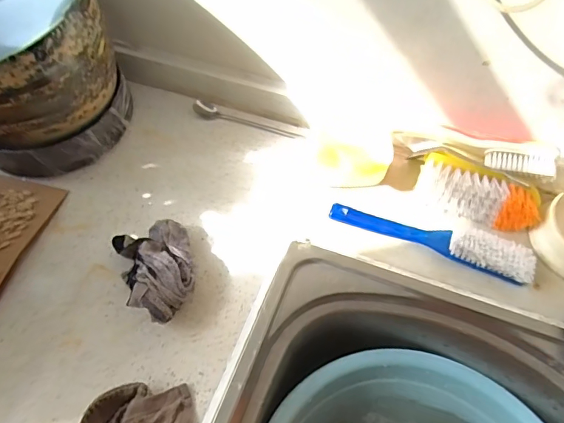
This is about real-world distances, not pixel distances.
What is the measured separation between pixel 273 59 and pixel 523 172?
0.354 metres

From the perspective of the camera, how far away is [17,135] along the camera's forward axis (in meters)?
0.536

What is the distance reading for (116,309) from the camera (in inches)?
19.52

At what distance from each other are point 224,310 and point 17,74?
1.074ft

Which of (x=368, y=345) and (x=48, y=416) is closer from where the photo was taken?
(x=48, y=416)

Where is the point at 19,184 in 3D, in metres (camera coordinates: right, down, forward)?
(-0.339, -0.035, 0.581)

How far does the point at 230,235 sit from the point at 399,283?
0.676ft

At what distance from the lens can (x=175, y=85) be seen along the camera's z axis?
0.658 metres

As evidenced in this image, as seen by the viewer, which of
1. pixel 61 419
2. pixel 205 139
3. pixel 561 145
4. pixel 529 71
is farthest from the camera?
pixel 205 139

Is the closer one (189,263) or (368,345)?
(189,263)

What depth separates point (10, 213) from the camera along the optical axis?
1.815 ft

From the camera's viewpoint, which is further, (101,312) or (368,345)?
(368,345)

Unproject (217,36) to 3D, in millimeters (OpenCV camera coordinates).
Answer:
(-87, -236, 611)

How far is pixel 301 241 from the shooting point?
1.761ft

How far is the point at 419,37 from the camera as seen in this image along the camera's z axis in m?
0.488

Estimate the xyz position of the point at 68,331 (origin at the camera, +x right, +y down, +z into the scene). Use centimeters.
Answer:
(-22.8, 12.8, 47.9)

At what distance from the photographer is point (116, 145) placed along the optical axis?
24.41 inches

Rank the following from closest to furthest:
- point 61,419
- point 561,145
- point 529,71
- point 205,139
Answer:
point 61,419, point 529,71, point 561,145, point 205,139

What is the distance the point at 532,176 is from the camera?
1.702ft

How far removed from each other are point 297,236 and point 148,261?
17.4cm

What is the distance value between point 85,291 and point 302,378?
0.262 m

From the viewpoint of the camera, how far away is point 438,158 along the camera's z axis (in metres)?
0.537

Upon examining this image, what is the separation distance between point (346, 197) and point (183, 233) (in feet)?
0.676
